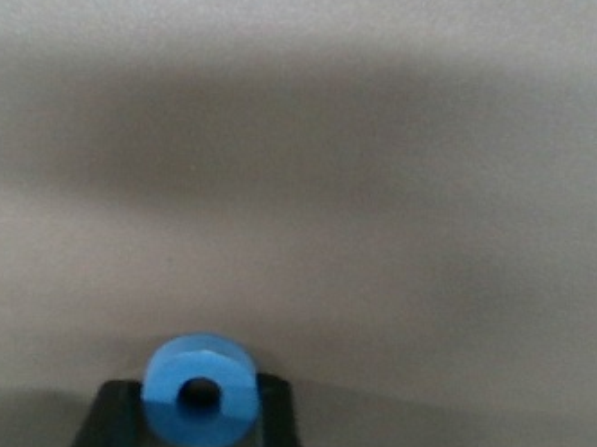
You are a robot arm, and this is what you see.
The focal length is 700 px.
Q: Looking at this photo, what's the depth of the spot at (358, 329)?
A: Approximately 0.159 metres
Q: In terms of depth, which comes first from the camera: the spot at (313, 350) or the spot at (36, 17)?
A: The spot at (36, 17)
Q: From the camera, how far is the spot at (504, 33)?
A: Approximately 0.141 metres
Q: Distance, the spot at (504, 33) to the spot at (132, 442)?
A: Approximately 0.120 metres
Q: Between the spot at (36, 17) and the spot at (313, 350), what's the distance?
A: Approximately 0.093 metres
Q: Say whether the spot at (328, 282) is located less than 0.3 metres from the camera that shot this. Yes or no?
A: Yes
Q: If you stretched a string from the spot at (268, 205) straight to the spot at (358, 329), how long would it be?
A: Approximately 0.035 metres
